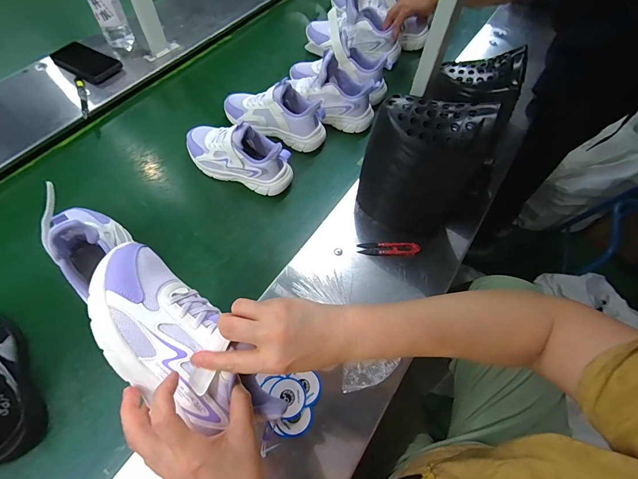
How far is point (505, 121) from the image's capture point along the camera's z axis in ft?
1.840

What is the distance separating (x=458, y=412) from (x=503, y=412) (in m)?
0.081

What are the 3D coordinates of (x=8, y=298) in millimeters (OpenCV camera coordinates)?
(-494, 94, 506)

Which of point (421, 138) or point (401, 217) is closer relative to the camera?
point (421, 138)

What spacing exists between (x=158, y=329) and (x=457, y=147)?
0.411 m

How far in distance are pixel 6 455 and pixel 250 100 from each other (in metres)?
0.658

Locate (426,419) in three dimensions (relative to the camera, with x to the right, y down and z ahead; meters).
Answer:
(0.331, 0.557, 0.996)

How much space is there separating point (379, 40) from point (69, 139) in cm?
72.7

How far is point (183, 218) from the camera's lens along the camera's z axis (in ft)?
1.955

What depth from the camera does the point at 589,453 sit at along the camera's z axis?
0.808 feet

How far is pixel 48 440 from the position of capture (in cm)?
42.0

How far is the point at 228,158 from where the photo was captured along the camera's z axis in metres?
0.582

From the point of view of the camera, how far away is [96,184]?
24.33 inches

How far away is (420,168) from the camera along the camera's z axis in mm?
450

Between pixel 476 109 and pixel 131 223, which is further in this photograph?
pixel 131 223

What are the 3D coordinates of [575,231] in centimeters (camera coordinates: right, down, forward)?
(103.9, -3.1, 130.1)

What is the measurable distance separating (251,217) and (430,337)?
1.285 ft

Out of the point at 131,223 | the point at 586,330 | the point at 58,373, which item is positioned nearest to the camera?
the point at 586,330

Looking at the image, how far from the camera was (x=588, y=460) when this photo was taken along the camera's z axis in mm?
245

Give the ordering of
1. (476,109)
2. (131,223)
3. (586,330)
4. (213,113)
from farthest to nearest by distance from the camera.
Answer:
1. (213,113)
2. (131,223)
3. (476,109)
4. (586,330)

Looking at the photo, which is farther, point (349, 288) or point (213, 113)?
point (213, 113)

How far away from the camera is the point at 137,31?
788mm

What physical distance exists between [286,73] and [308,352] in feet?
2.289
